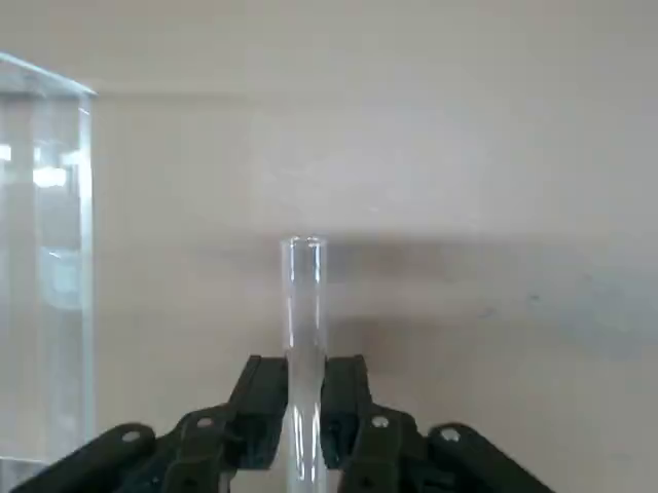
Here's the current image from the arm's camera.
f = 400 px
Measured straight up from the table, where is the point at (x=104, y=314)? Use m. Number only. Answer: 0.000
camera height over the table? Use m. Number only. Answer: 0.293
